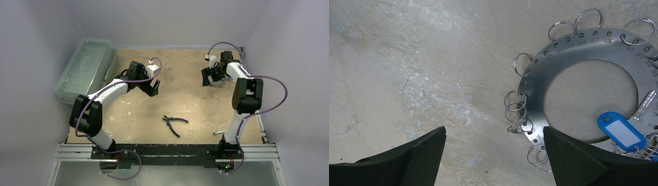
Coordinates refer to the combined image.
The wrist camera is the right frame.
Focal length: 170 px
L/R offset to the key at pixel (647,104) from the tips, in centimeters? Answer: 14.6 to the right
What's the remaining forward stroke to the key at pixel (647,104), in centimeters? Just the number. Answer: 2.0
